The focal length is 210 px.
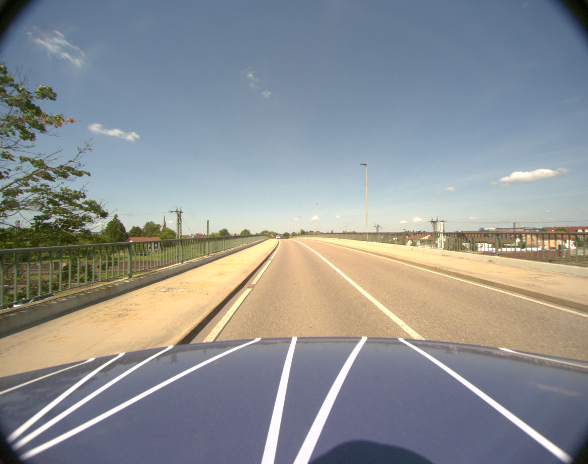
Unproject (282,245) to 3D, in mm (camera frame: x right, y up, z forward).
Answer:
(-1548, -1383, 25314)

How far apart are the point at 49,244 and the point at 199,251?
174 inches

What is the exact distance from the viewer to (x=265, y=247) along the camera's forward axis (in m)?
20.0

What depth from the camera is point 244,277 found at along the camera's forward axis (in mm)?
7166

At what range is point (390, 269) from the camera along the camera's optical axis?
8475mm

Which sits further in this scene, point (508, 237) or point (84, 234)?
point (508, 237)

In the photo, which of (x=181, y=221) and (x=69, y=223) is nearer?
(x=69, y=223)

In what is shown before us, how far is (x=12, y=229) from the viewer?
538 centimetres

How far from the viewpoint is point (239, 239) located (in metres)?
16.5

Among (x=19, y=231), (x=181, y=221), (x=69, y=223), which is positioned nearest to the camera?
(x=19, y=231)

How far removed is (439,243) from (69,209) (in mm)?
14947

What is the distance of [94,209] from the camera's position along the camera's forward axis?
20.4 feet

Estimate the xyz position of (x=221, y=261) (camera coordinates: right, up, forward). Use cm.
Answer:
(-384, -142, 1073)

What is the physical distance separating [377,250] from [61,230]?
15723mm

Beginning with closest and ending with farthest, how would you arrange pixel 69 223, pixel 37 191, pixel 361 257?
pixel 37 191 → pixel 69 223 → pixel 361 257

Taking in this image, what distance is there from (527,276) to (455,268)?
1.74 meters

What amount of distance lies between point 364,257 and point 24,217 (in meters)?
13.2

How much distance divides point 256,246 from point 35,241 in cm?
1603

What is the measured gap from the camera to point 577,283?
5302mm

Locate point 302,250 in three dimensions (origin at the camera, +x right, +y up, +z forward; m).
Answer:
(0.69, -1.43, 18.55)

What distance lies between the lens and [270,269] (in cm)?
961

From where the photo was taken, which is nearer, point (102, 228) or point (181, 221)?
point (102, 228)

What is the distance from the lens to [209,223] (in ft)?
158
